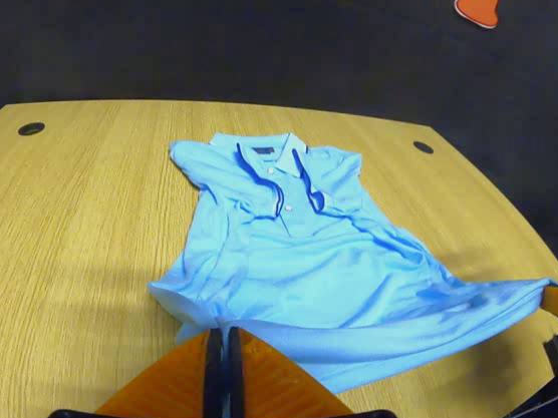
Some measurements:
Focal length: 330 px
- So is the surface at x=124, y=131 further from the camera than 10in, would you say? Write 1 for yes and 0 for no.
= 1
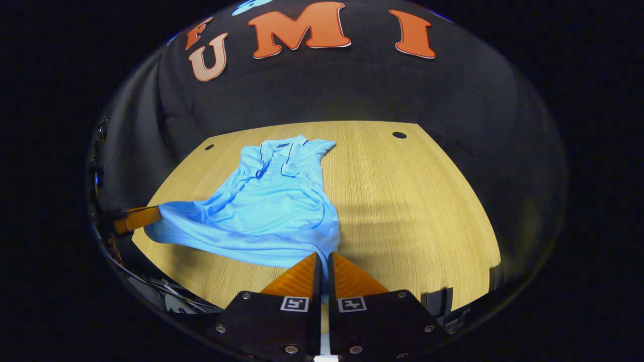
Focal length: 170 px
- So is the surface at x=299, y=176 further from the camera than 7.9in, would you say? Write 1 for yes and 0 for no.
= 1
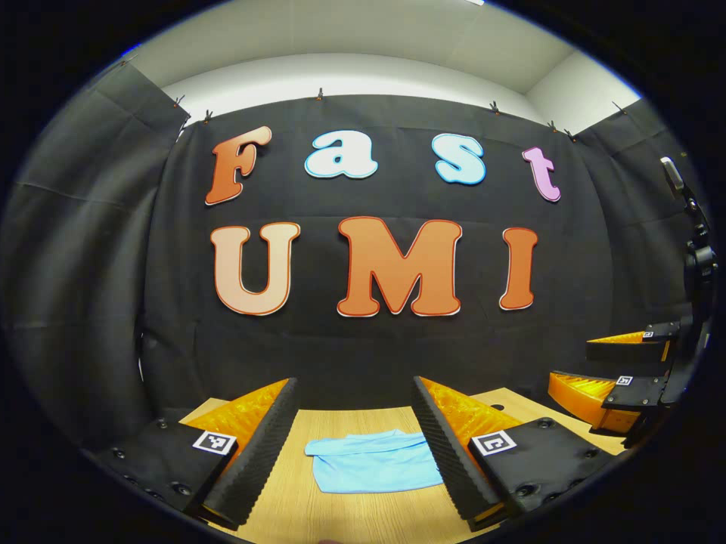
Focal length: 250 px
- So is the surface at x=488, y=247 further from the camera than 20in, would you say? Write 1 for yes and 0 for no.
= 1
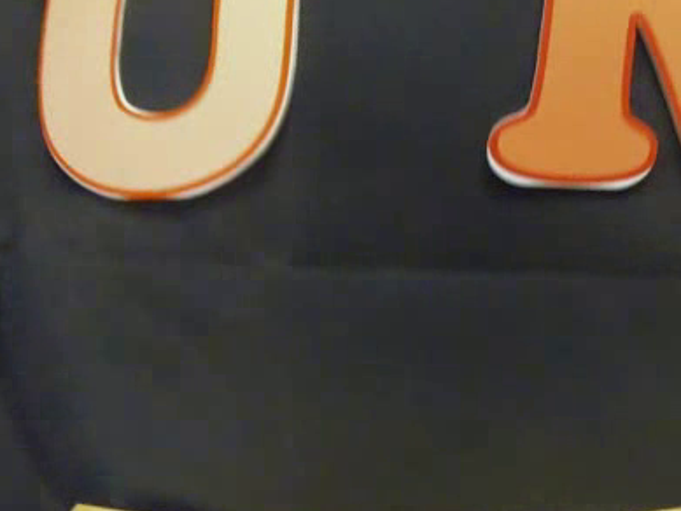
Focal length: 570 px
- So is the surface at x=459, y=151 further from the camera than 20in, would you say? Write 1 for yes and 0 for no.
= 0
